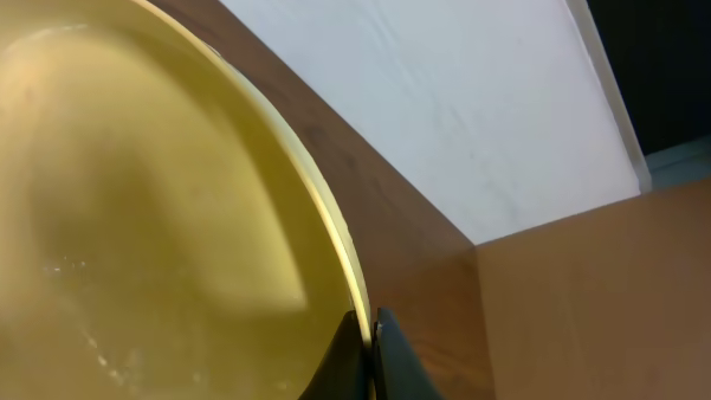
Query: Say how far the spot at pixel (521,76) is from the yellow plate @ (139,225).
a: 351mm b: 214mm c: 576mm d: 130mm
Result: c
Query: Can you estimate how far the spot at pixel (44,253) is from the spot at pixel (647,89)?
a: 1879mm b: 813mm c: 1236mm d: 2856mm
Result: b
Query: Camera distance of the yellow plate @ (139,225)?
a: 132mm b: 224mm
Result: a
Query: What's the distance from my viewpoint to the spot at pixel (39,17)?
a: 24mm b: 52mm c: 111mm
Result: c
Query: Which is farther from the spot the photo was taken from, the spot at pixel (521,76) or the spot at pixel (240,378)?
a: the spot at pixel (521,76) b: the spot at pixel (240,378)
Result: a
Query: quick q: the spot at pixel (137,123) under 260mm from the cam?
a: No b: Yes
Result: b
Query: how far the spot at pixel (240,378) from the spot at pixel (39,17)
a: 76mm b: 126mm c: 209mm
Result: b
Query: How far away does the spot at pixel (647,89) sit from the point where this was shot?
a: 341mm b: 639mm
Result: b
